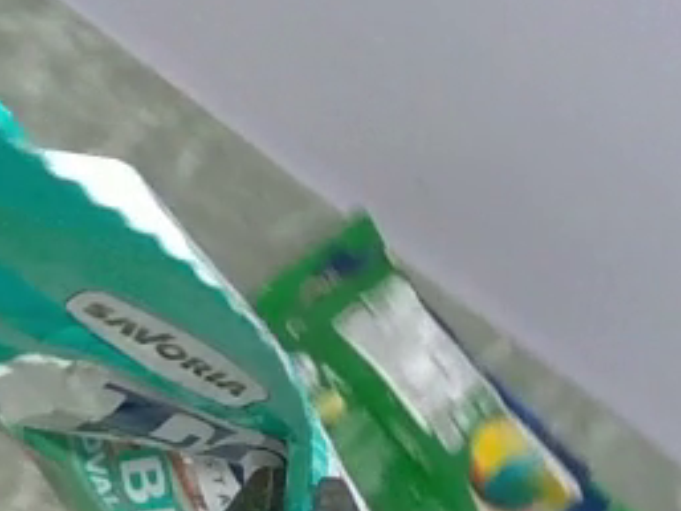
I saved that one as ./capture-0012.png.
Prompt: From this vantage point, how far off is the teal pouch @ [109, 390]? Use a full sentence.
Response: The distance from the camera to the teal pouch @ [109, 390] is 15.2 cm.

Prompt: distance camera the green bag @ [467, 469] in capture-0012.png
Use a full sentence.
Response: From the lens, the green bag @ [467, 469] in capture-0012.png is about 51.8 cm away.

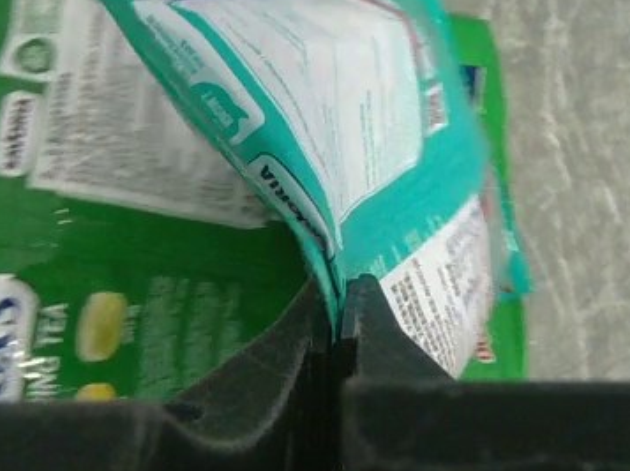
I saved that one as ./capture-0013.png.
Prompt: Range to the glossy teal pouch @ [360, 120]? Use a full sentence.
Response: The range from the camera to the glossy teal pouch @ [360, 120] is 15.6 cm.

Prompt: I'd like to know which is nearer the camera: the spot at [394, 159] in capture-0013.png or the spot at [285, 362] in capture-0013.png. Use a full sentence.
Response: Of the spot at [285, 362] in capture-0013.png and the spot at [394, 159] in capture-0013.png, the one nearer the lens is the spot at [285, 362] in capture-0013.png.

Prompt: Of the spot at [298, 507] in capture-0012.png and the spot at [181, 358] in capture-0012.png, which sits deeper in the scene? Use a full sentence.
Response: Given the spot at [298, 507] in capture-0012.png and the spot at [181, 358] in capture-0012.png, the farther one from the lens is the spot at [181, 358] in capture-0012.png.

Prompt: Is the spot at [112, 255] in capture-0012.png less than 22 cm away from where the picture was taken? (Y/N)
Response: Y.

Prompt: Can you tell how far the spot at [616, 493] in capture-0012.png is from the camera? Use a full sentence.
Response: Relative to the camera, the spot at [616, 493] in capture-0012.png sits at a depth of 66.4 cm.

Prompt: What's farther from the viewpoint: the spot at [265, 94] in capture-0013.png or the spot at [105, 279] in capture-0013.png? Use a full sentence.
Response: Of the pair the spot at [265, 94] in capture-0013.png and the spot at [105, 279] in capture-0013.png, the one farther out is the spot at [105, 279] in capture-0013.png.

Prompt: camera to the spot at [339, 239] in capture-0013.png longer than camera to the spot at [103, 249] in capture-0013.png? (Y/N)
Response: N.

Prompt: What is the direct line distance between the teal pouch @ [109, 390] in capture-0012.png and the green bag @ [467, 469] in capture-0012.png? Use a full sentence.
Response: The real-world distance between the teal pouch @ [109, 390] in capture-0012.png and the green bag @ [467, 469] in capture-0012.png is approximately 39.0 cm.

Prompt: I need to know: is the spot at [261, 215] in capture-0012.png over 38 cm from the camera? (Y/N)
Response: Y.

